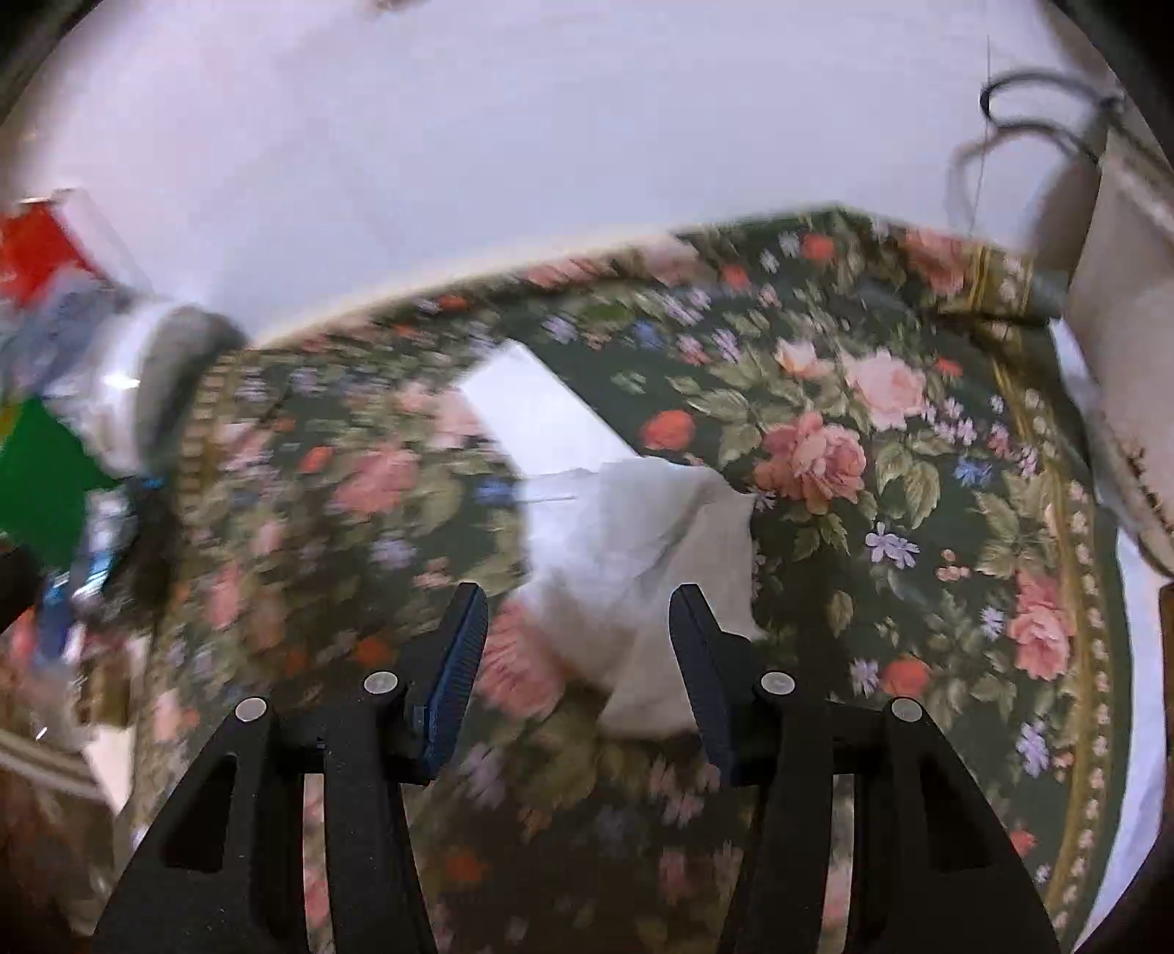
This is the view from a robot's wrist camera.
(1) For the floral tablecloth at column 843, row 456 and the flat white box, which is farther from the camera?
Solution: The flat white box.
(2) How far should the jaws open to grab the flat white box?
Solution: Best guess: 1.9 in.
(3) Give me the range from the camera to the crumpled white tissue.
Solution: It's roughly 7.3 in from the lens.
